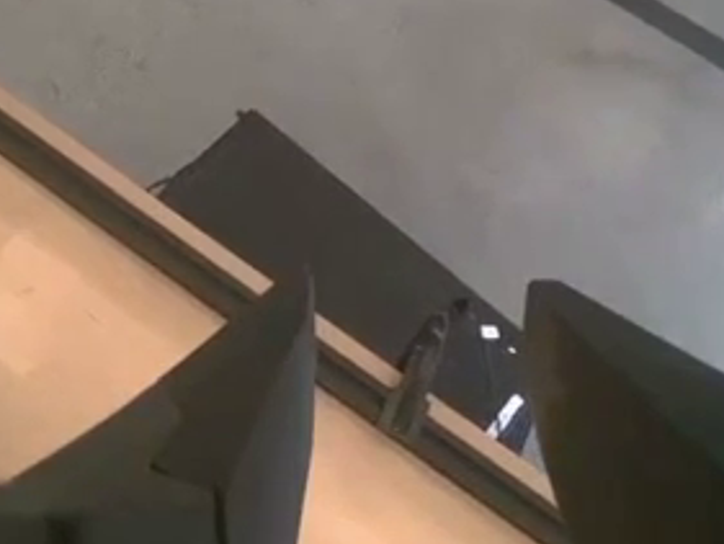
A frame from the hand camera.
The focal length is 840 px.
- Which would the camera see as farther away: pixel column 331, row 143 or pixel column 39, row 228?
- pixel column 331, row 143
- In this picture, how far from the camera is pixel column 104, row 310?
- 0.50 m
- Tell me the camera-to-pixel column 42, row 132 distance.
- 0.51 m
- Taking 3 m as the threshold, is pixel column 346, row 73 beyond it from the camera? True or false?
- false
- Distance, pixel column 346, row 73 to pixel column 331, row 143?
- 0.15 m
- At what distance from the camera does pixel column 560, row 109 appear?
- 1.60 m
